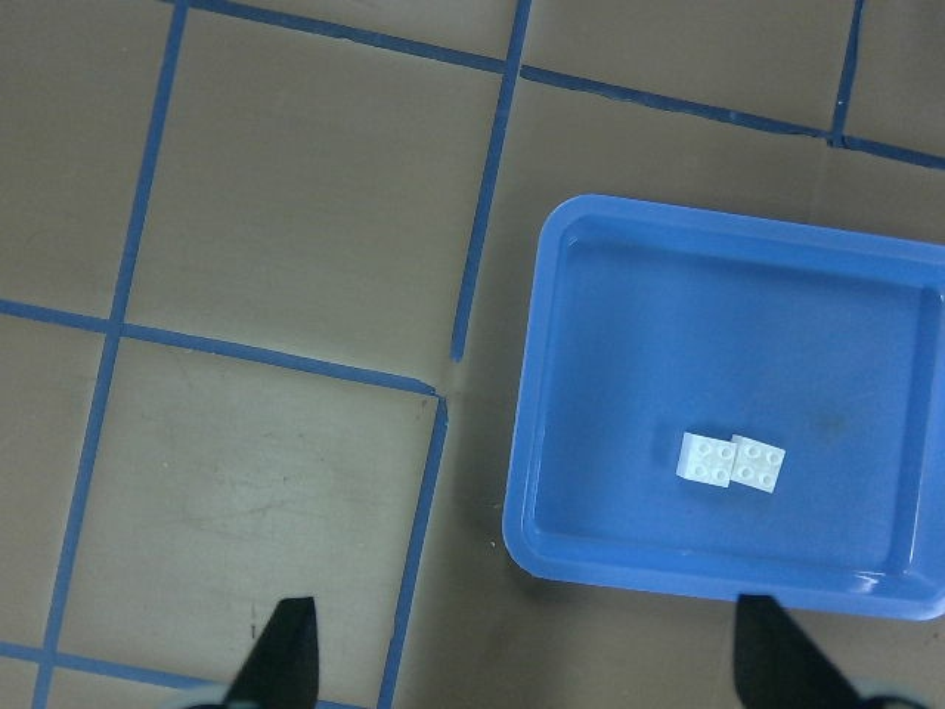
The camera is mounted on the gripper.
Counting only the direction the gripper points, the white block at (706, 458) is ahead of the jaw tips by 319 millimeters.
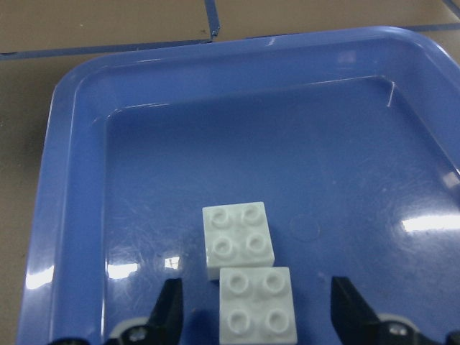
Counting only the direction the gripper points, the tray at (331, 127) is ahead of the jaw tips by 81 millimeters.
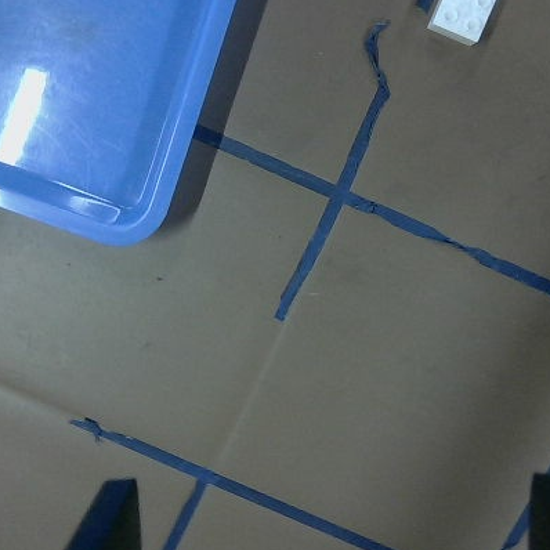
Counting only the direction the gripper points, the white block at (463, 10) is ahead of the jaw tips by 271 millimeters.
